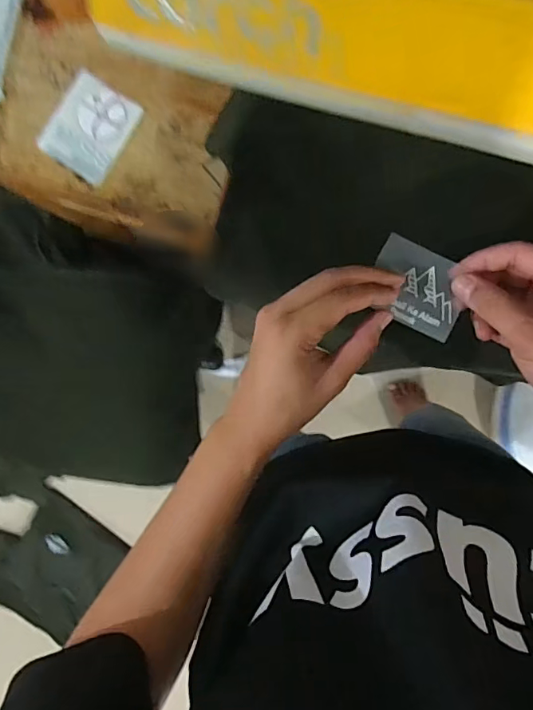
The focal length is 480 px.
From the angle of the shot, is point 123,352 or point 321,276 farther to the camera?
point 123,352

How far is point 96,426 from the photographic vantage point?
1060mm

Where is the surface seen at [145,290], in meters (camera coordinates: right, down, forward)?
(-0.258, -0.137, 1.033)

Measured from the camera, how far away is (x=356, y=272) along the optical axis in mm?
302

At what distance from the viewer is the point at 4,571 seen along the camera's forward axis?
136.7 cm

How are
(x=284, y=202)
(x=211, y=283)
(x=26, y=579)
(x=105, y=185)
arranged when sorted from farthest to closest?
1. (x=26, y=579)
2. (x=105, y=185)
3. (x=211, y=283)
4. (x=284, y=202)

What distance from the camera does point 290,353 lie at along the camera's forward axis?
0.29 meters

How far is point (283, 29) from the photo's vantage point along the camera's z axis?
6.24 inches

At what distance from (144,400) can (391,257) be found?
878mm

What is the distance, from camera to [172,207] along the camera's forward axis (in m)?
0.56

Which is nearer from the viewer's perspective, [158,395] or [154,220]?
[154,220]

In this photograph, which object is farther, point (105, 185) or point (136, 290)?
point (136, 290)

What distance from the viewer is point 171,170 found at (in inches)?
21.77

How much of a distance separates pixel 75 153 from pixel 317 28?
47.9 centimetres

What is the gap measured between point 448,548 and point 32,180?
1.894ft

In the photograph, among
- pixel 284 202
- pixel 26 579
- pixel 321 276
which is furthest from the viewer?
pixel 26 579

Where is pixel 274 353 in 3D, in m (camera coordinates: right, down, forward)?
(0.005, -0.001, 0.293)

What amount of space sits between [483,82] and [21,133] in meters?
0.57

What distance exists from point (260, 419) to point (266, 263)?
155mm

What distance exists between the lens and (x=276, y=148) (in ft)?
1.23

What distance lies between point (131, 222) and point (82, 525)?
1.12m

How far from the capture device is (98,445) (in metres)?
1.07

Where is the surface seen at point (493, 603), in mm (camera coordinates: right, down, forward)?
(117, 128, 249)
